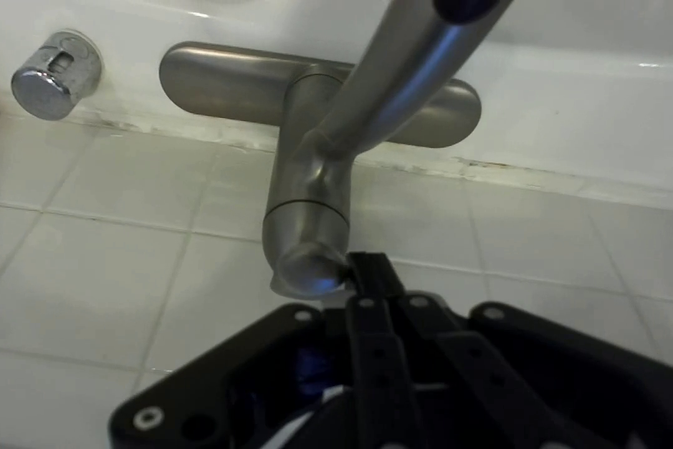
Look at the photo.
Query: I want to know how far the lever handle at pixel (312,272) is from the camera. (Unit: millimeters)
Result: 237 millimeters
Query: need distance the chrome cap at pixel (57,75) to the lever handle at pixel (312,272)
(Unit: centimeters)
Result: 24.0 centimeters
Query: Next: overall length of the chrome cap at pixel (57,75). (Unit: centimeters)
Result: 7.5 centimeters
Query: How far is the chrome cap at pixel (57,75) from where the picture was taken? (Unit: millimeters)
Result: 328 millimeters
